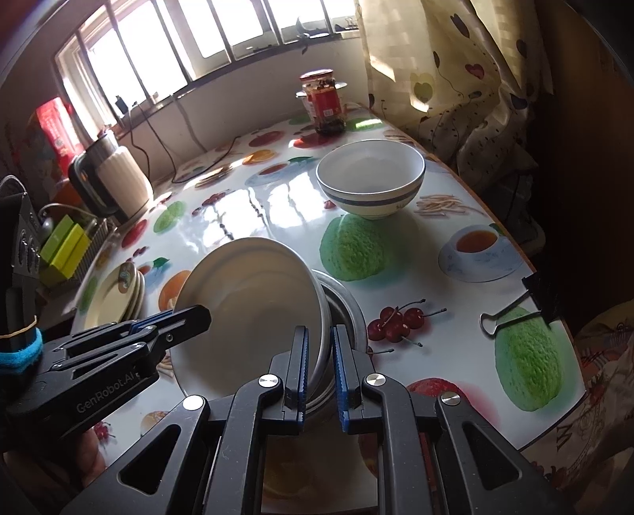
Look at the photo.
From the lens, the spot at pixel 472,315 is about 0.166 m away.
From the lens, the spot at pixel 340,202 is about 0.218 m away.
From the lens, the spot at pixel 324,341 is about 0.107 m away.
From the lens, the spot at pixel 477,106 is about 0.380 m away.
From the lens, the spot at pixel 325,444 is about 0.139 m away.
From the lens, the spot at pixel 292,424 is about 0.063 m away.
